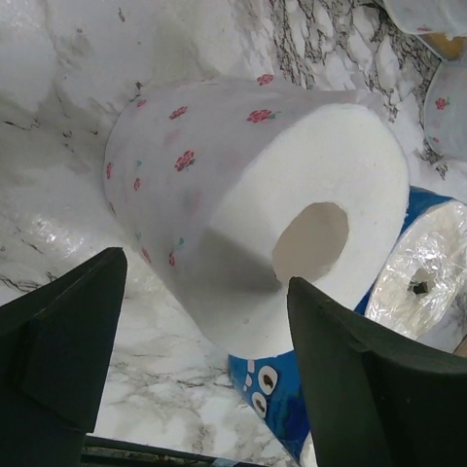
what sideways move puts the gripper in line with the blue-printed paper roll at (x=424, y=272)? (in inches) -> Should be 5.4 in right.
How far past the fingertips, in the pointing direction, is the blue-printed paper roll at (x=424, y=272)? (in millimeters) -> Roughly 55 mm.
